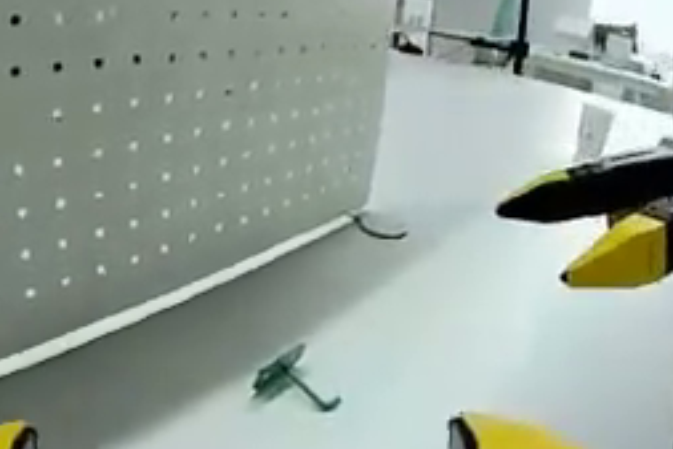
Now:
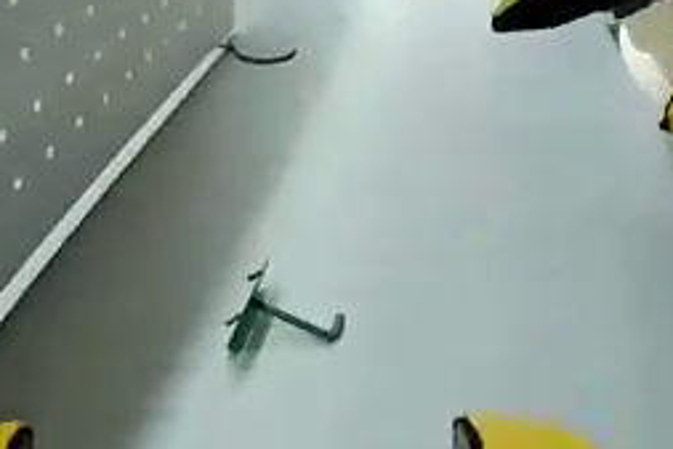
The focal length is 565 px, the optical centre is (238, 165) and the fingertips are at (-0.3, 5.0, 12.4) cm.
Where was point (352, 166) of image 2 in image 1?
[407, 316]
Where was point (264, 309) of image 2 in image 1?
[290, 376]
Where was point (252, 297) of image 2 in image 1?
[282, 361]
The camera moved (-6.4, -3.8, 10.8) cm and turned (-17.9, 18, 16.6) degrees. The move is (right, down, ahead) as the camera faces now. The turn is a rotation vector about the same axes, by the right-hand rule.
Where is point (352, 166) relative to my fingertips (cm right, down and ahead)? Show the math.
Same point in image 1: (407, 316)
Lens distortion: too large to triangulate
Depth ≈ 32.2 cm
Right of the camera = (x − centre x) × depth ÷ focal length = (352 − 238) × 32.2 ÷ 565 = 6.5 cm
Down from the camera = (y − centre y) × depth ÷ focal length = (166 − 165) × 32.2 ÷ 565 = 0.1 cm
Offset = (right, down, depth) − fingertips = (6.5, 0.1, 32.2) − (-0.3, 5.0, 12.4) = (6.8, -4.9, 19.8) cm
Would closing now pinch that exact spot? no
